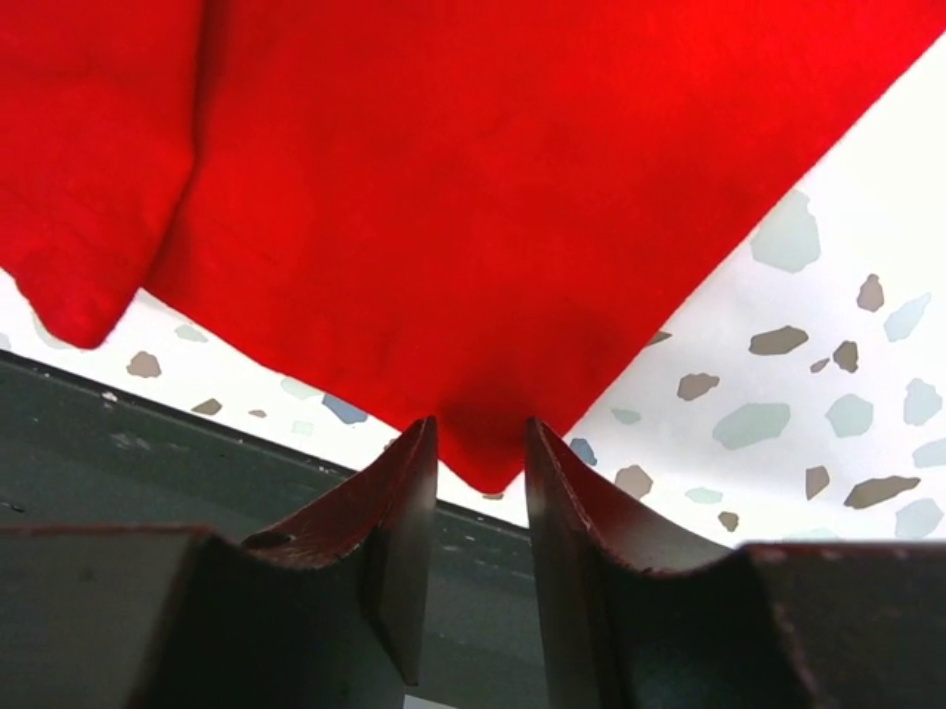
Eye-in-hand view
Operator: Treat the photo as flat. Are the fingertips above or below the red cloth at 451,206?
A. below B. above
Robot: A
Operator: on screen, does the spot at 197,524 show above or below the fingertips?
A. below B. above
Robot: A
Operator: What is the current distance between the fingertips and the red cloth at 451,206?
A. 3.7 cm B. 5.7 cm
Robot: B
